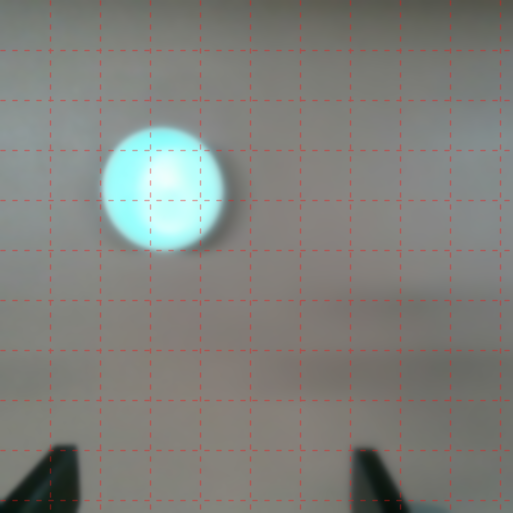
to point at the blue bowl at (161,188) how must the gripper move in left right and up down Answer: Left: 8.1 cm; up: 12.9 cm
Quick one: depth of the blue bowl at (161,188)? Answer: 49.7 cm
